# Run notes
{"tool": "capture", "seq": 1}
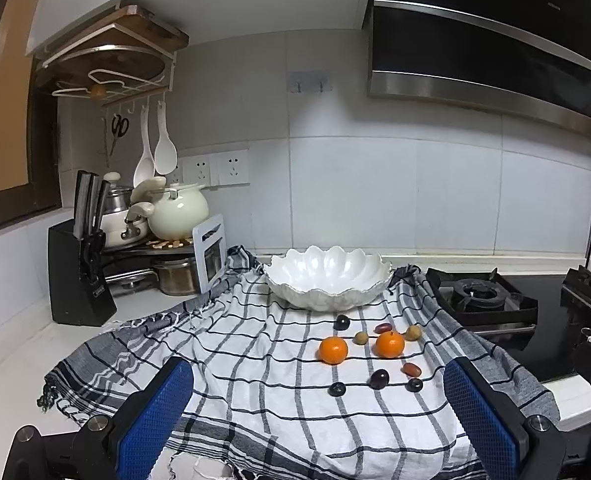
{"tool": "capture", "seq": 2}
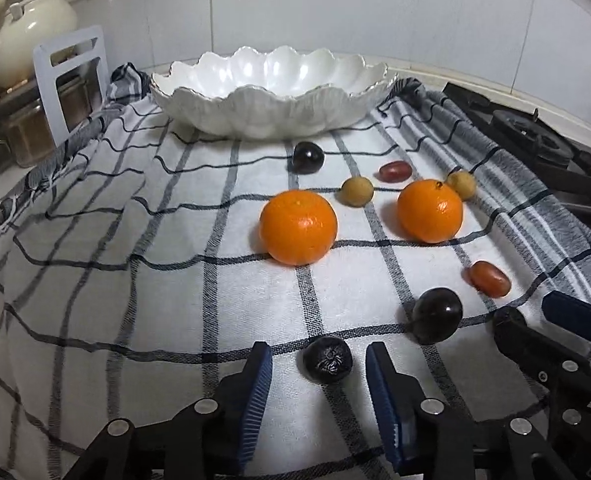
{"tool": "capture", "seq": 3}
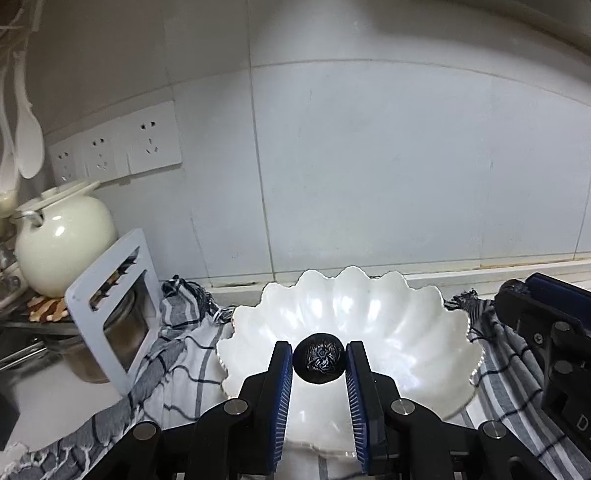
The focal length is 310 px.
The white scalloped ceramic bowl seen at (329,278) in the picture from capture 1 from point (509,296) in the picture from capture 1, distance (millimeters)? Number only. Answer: 428
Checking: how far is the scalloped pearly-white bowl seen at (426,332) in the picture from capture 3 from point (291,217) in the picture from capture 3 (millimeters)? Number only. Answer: 239
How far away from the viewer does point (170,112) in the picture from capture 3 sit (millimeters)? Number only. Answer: 364
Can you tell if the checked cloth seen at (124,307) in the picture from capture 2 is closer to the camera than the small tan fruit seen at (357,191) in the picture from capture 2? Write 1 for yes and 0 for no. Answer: 1
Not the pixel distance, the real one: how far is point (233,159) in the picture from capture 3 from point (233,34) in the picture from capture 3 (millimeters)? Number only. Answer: 175
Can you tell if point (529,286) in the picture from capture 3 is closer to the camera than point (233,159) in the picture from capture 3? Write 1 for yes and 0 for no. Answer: 1
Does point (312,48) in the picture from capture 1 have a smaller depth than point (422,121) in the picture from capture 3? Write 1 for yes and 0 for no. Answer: 0
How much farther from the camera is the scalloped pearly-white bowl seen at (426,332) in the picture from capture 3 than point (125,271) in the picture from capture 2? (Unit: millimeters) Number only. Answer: 179
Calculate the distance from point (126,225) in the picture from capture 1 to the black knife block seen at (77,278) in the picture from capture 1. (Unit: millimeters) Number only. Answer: 201
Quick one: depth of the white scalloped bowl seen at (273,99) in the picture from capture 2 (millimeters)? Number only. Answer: 224
